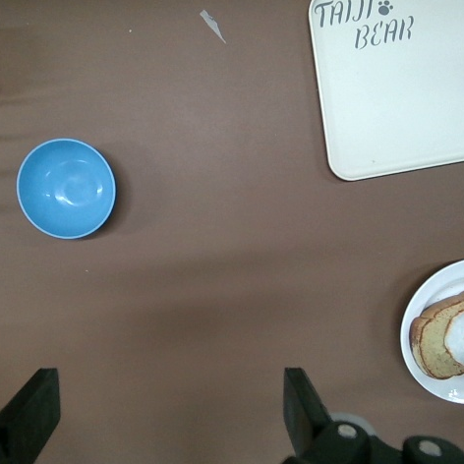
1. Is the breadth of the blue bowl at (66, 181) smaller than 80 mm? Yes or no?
no
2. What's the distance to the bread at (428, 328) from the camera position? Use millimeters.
522 mm
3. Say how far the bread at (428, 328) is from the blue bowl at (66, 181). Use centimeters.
55 cm
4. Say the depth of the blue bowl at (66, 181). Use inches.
22 in
